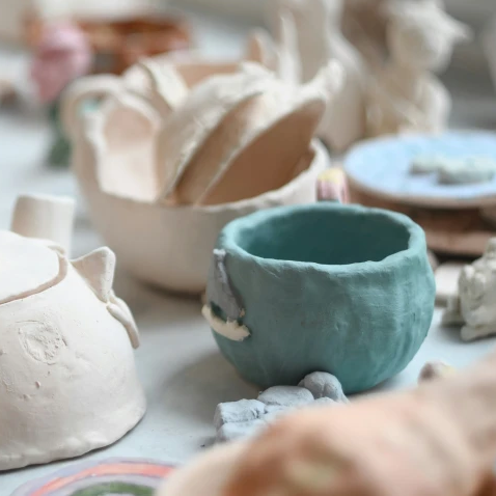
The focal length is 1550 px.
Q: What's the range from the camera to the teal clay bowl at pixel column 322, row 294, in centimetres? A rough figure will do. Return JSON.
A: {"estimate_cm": 76}
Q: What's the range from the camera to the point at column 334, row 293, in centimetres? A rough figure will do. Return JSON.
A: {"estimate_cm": 76}
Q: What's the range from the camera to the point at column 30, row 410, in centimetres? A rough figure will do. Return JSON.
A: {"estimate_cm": 74}
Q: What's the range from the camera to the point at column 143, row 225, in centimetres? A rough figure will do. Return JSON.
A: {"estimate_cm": 90}
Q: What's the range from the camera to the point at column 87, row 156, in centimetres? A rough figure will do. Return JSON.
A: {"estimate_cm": 96}
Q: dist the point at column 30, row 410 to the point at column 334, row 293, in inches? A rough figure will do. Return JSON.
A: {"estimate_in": 6}
